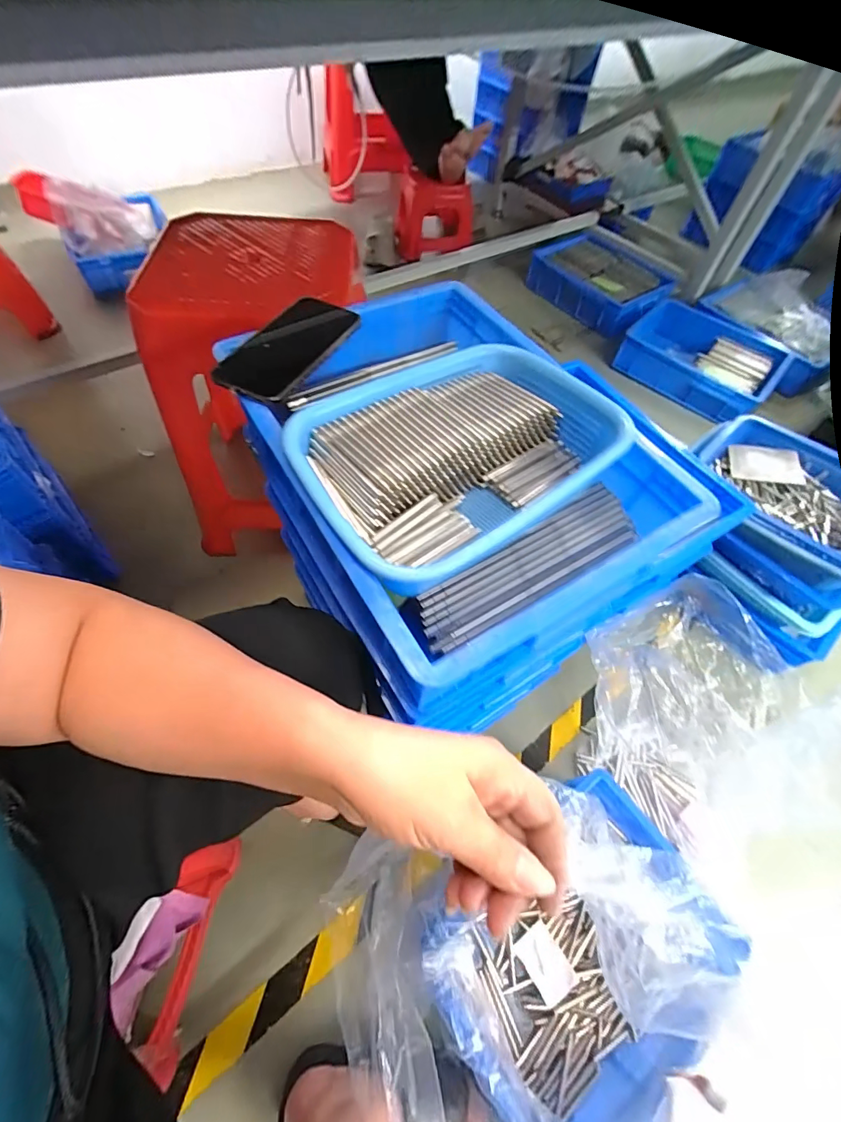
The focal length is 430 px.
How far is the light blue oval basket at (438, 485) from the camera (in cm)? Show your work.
Edges: (341, 542), (589, 386)
Actual size ≈ 27.9 cm
Size in the image = √((589 - 341)² + (542 - 386)²) = 293 px
Depth = focal length × actual size / size in the image = 430 × 27.9 / 293 = 40.9 cm
